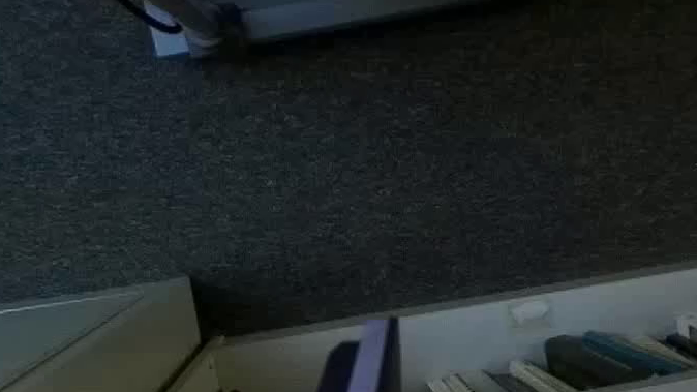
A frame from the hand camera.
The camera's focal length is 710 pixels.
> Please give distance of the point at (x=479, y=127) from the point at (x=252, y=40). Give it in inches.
Just about 15.8 inches.
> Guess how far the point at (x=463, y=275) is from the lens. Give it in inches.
Close to 49.1 inches.
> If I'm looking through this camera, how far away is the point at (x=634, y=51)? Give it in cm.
Around 122.7 centimeters.
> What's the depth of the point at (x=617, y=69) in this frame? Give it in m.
Around 1.229 meters.
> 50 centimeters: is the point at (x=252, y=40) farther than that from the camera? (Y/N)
Y
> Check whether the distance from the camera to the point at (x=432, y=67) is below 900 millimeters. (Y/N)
N
